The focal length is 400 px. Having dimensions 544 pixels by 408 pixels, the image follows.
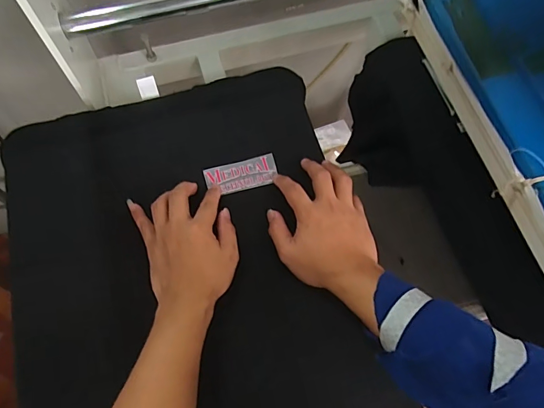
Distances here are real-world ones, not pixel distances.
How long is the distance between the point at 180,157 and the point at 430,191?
0.36 meters

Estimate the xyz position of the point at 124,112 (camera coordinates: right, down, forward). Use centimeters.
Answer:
(-21.3, -13.2, 55.9)

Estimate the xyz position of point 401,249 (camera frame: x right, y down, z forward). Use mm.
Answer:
(184, 65, 582)

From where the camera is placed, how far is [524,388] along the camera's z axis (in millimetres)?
264

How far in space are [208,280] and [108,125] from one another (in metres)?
0.28

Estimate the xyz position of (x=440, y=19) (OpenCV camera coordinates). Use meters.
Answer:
(0.193, -0.212, 0.470)

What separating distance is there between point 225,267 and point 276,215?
0.09m

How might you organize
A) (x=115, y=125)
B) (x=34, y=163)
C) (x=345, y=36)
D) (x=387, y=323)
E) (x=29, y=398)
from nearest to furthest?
1. (x=387, y=323)
2. (x=29, y=398)
3. (x=34, y=163)
4. (x=115, y=125)
5. (x=345, y=36)

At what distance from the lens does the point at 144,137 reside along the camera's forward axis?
1.768 feet

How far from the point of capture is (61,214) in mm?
461

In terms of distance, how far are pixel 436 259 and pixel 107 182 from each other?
46.4cm

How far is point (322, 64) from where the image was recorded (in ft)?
3.54

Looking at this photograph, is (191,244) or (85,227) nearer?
(191,244)

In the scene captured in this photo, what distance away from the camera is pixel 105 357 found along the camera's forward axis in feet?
1.37

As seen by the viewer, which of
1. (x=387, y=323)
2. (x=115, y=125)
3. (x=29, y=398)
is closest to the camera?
(x=387, y=323)

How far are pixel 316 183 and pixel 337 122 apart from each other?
0.72 m

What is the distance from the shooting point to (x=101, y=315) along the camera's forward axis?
431 mm

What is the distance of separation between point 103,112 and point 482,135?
0.49 m

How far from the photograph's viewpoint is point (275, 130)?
0.55 meters

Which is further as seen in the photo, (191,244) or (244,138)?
(244,138)

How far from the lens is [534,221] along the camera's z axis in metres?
0.41

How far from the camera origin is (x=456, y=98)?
47.3cm

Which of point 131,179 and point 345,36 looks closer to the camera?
point 131,179
